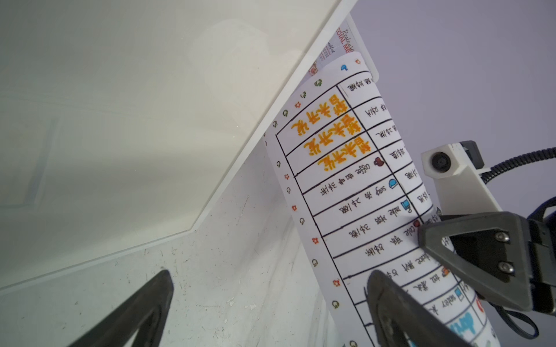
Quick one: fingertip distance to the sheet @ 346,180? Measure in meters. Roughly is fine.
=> 0.11
